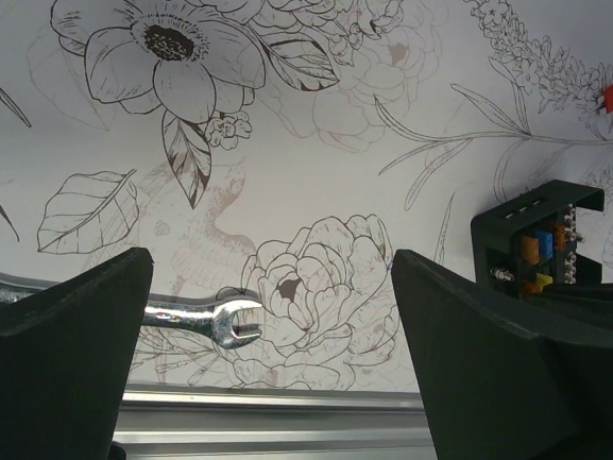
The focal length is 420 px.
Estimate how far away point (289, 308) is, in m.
0.263
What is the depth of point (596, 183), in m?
0.332
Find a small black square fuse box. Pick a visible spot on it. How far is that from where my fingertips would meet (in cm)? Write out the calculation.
Where the fingertips would meet: at (258, 256), depth ~ 15.0 cm
Small black square fuse box: at (526, 239), depth ~ 27.9 cm
Forward = object depth - fingertip depth = 27.9 - 15.0 = 12.9 cm
Right of the fingertips ~ 17.6 cm
Down from the fingertips ~ 0.4 cm
Total distance = sqrt(forward**2 + right**2 + down**2) = sqrt(12.9**2 + 17.6**2 + 0.4**2) = 21.8 cm
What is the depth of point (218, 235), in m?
0.233
